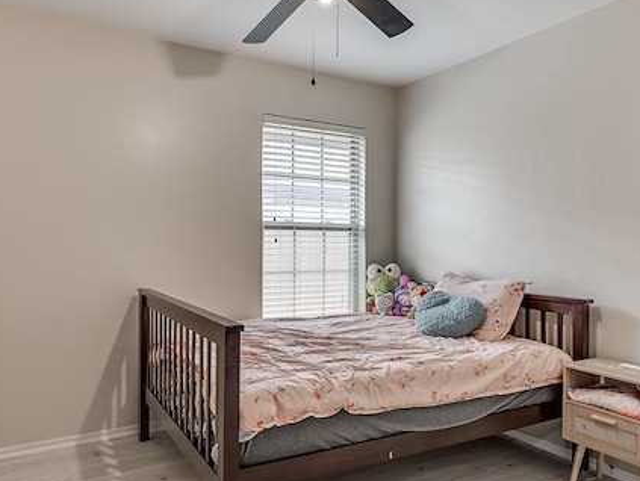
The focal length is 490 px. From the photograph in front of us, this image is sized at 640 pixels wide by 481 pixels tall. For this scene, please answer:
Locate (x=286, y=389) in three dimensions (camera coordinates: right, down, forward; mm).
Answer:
(-131, 566, 1840)

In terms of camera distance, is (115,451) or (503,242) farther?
(503,242)

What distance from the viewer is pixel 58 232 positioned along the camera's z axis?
278 cm

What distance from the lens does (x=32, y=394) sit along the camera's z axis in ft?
8.83

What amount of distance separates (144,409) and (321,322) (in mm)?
1254

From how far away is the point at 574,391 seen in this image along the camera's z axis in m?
2.58

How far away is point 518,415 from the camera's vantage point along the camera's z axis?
2548mm

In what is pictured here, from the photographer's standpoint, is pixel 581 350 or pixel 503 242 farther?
pixel 503 242

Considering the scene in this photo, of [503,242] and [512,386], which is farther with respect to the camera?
[503,242]

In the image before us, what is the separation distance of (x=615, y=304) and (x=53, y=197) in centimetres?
321

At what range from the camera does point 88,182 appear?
9.41 feet

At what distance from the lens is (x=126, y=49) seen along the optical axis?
3.00 m

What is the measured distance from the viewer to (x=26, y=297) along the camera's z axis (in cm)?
268

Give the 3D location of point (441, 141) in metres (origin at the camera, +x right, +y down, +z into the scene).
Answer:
(0.91, -0.75, 3.83)

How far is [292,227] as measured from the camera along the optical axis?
12.2ft

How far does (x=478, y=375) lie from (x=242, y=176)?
78.5 inches

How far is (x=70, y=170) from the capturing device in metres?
2.82

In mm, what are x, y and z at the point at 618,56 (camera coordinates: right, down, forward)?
(1582, -982, 2770)

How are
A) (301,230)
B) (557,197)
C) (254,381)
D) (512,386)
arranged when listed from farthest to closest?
(301,230)
(557,197)
(512,386)
(254,381)

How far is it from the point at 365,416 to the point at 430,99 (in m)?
2.71

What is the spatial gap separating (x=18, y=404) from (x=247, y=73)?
8.42 feet

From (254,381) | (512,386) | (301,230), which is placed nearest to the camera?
(254,381)

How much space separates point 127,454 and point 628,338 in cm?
281
